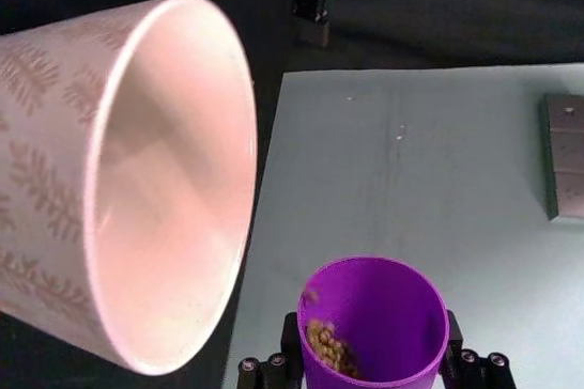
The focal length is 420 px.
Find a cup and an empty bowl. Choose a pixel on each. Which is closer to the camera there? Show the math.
Cup: at (373, 338), depth ~ 16.5 cm
Empty bowl: at (62, 235), depth ~ 9.2 cm
Depths: 9.2 < 16.5
Answer: empty bowl
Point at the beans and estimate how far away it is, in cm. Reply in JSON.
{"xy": [333, 347], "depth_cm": 16.2}
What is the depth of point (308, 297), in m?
0.152
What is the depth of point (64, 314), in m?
0.102
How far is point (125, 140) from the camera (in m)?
0.203
